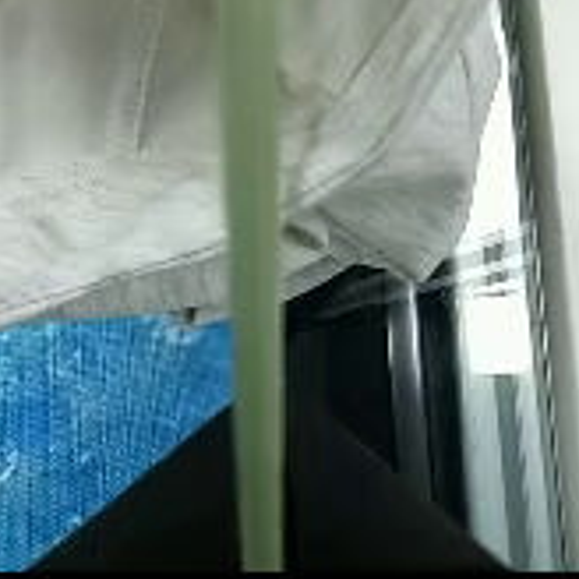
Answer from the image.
From the lens, the point at column 418, row 287 is about 30.7 cm away.
The distance between the lens and the point at column 111, row 407 is 26.9 cm.
Looking at the point at column 97, row 354 and the point at column 573, row 538, what sits nearer the lens is the point at column 97, row 354.
From the lens, the point at column 44, row 527 is about 25.7 cm away.
Along the optical axis, the point at column 488, row 206 lies beyond the point at column 93, row 160 by 12.8 cm.
The segment joining the point at column 44, row 527 and the point at column 111, row 407 has a length of 4.2 cm.
